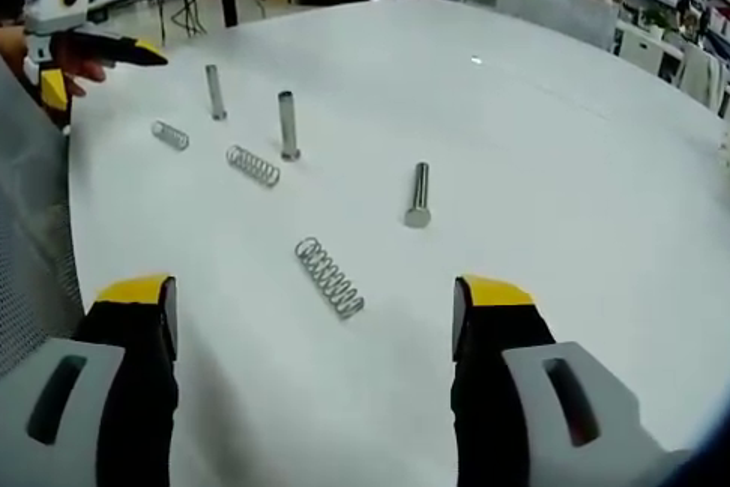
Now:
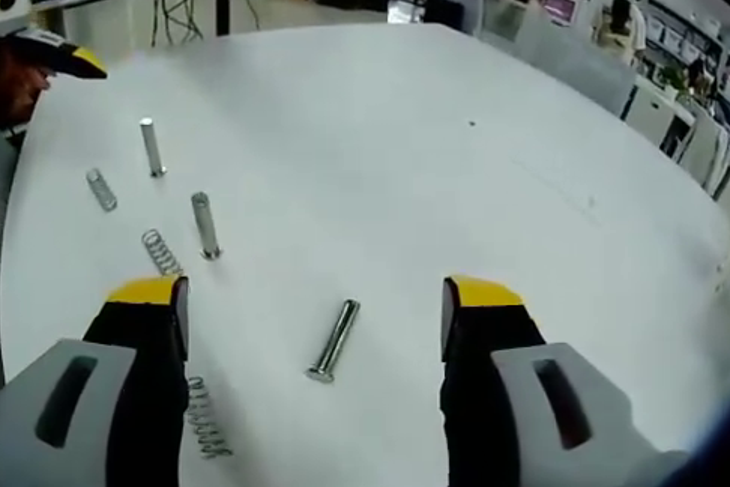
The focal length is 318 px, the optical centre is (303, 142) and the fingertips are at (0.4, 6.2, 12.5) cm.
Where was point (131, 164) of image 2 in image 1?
[193, 114]
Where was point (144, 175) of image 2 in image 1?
[208, 119]
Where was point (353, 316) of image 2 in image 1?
[426, 176]
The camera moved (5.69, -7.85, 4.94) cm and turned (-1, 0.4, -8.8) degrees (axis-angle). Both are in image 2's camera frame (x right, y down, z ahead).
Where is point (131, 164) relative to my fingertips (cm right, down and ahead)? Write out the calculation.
Same point in image 1: (193, 114)
Lens distortion: noticeable, but triangulation still works here
Corrected for the turn = (193, 114) rotated by (1, -0.4, 8.8) degrees = (196, 92)
Disparity in y = 92 - 164 = -72 px
Pixels from centre = 92 - 142 = -50 px
Depth = (focal length * move down - pixels from centre * move ahead) / disparity = (318 * (-7.85) - (-50) * 4.94) / (-72) = (-2496.3 - (-247)) / (-72) = -2249.3 / (-72) = 31.2 cm
Right of the camera ≈ -18.8 cm
Down from the camera ≈ 2.4 cm
From the fingertips = (right, down, depth) - fingertips = (-18.8, 2.4, 31.2) - (0.4, 6.2, 12.5) = (-19.2, -3.8, 18.7) cm
Is that point where the fingertips would close? no
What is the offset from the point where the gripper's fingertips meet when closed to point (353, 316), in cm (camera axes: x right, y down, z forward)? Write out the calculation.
Same point in image 1: (426, 176)
Lens distortion: too large to triangulate
Depth by eye ≈ 18.6 cm
Right of the camera ≈ 3.3 cm
Down from the camera ≈ 11.5 cm
From the fingertips = (right, down, depth) - fingertips = (3.3, 11.5, 18.6) - (0.4, 6.2, 12.5) = (2.9, 5.3, 6.1) cm
Is that point where the fingertips would close? no
